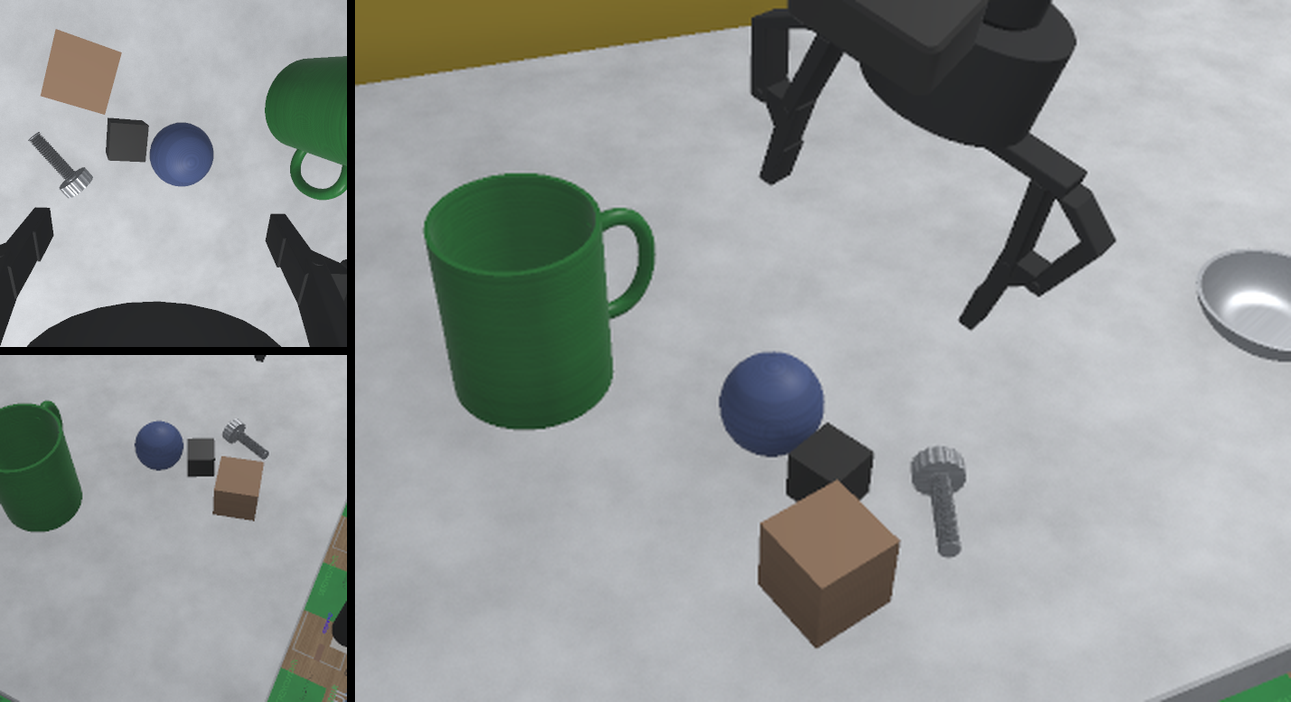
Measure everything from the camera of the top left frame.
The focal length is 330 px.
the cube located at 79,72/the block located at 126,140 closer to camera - the cube
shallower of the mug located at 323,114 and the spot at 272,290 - the mug located at 323,114
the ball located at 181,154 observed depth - 0.266 m
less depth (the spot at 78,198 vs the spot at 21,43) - the spot at 21,43
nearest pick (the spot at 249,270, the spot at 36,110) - the spot at 36,110
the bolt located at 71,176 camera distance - 0.283 m
